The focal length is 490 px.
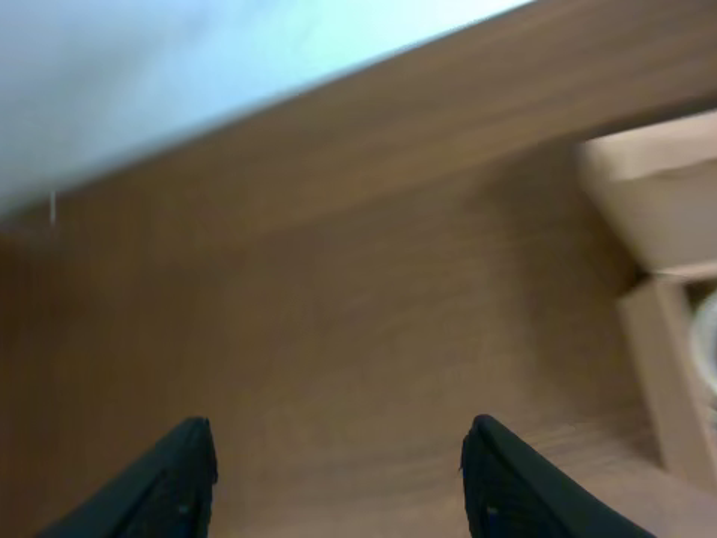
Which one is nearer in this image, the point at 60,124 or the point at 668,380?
the point at 668,380

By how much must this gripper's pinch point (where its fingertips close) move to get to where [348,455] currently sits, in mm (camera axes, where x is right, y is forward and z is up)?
(-6, 328, -129)

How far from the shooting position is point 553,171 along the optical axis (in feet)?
1.427

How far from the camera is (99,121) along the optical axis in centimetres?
51.2

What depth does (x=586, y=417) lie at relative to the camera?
1.256ft

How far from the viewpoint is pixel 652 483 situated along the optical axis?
1.186 feet

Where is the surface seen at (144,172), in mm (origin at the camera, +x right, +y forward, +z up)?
(-250, 559, 112)

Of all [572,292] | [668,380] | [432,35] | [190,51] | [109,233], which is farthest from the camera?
[109,233]

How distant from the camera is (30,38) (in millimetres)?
401

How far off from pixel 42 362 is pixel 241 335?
0.819ft

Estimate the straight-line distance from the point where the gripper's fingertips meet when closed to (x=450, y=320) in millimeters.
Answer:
343

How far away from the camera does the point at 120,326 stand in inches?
20.38

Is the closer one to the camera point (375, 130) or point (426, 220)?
point (426, 220)

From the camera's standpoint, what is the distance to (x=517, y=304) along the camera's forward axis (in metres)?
0.416

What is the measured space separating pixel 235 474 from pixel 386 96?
15.65 inches

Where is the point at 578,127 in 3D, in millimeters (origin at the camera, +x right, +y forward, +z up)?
(197, 438, 127)

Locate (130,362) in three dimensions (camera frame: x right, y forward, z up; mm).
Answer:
(-240, 504, -98)

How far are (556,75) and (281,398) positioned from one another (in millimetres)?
396

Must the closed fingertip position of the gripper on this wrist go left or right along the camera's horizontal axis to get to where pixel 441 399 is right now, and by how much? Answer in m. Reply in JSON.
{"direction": "right", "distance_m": 0.073}

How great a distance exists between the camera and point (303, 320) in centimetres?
46.4

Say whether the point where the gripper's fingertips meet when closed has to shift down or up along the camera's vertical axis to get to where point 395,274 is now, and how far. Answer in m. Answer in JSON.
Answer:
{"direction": "up", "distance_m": 0.029}

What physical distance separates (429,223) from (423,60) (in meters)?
0.175

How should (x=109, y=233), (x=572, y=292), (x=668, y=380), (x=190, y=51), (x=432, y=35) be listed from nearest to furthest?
(x=668, y=380) < (x=572, y=292) < (x=190, y=51) < (x=432, y=35) < (x=109, y=233)

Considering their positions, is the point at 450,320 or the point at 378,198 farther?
the point at 378,198

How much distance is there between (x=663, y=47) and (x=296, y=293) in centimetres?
40.2

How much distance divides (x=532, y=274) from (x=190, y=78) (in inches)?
14.93

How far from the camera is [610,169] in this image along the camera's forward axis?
41.4cm
